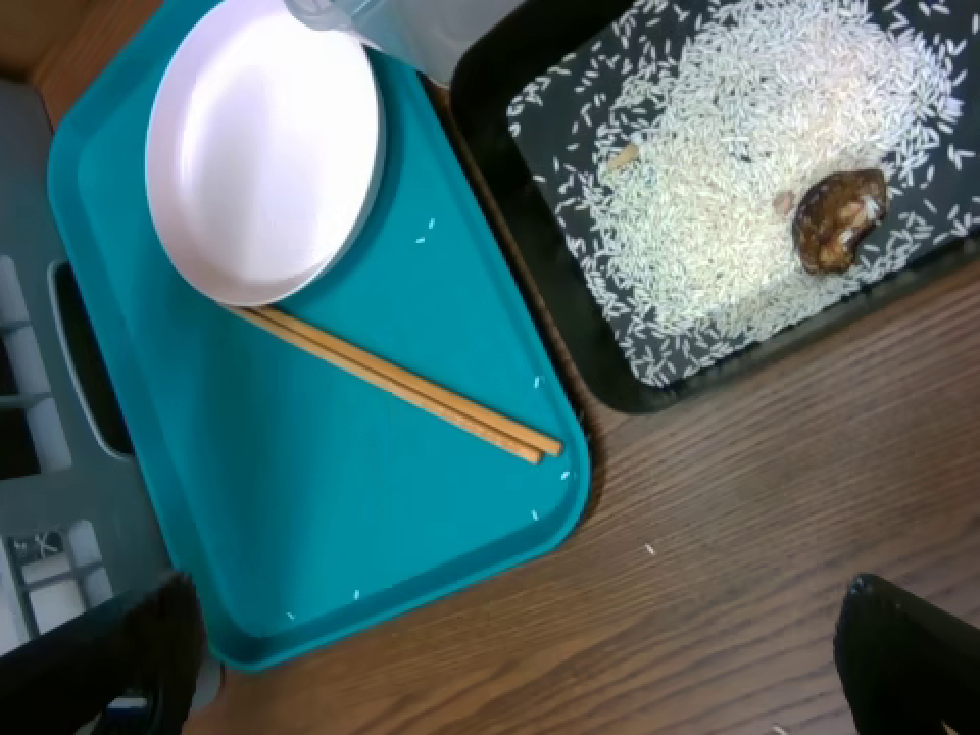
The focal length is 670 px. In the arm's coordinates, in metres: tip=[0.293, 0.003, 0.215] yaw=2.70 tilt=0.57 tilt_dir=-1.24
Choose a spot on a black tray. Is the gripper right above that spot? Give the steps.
Black tray: at (507, 52)
Spot straight below the gripper: (723, 428)
Error right in the picture ≈ -0.097 m
Error up in the picture ≈ 0.175 m
Picture right, in the arm's axes = (cos(yaw), sin(yaw)) = (cos(2.70), sin(2.70)) = (-0.904, 0.427)
Picture up, in the arm's axes = (-sin(yaw), cos(yaw)) = (-0.427, -0.904)
Move = error right · picture right + error up · picture up = -0.097 · (-0.904, 0.427) + 0.175 · (-0.427, -0.904) = (0.013, -0.200) m
New position = tip + move = (0.293, 0.003) + (0.013, -0.200) = (0.306, -0.197) m
Length of the move = √(0.013² + (-0.200)²) = 0.200 m
Lined up (within 0.02 m)? 0.200 ≥ 0.02, so no
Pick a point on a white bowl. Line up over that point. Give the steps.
White bowl: at (266, 113)
Spot straight below the gripper: (723, 428)
Error right in the picture ≈ -0.273 m
Error up in the picture ≈ 0.179 m
Picture right, in the arm's axes = (cos(yaw), sin(yaw)) = (cos(2.70), sin(2.70)) = (-0.904, 0.427)
Picture up, in the arm's axes = (-sin(yaw), cos(yaw)) = (-0.427, -0.904)
Move = error right · picture right + error up · picture up = -0.273 · (-0.904, 0.427) + 0.179 · (-0.427, -0.904) = (0.170, -0.278) m
New position = tip + move = (0.293, 0.003) + (0.170, -0.278) = (0.463, -0.275) m
Length of the move = √(0.170² + (-0.278)²) = 0.326 m
Already lined up (within 0.02 m)? 0.326 ≥ 0.02, so no
